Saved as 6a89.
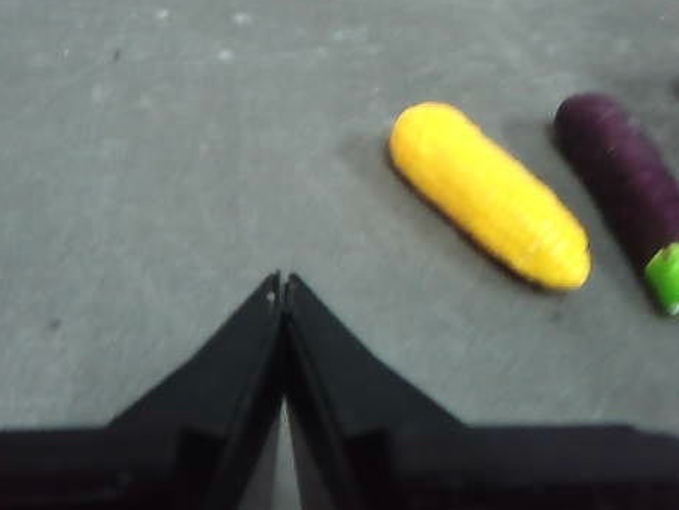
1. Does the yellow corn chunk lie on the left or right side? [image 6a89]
right
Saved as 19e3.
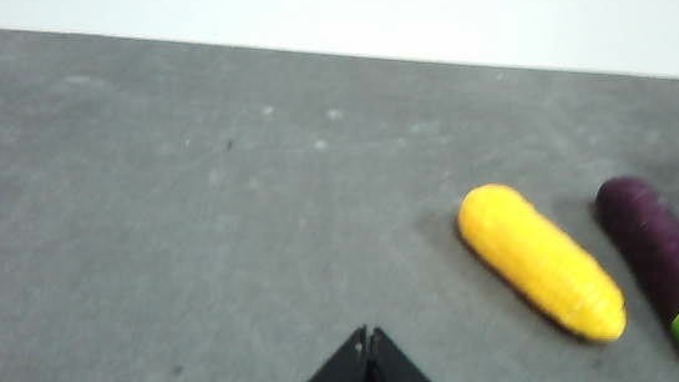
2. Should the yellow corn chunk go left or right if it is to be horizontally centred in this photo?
left
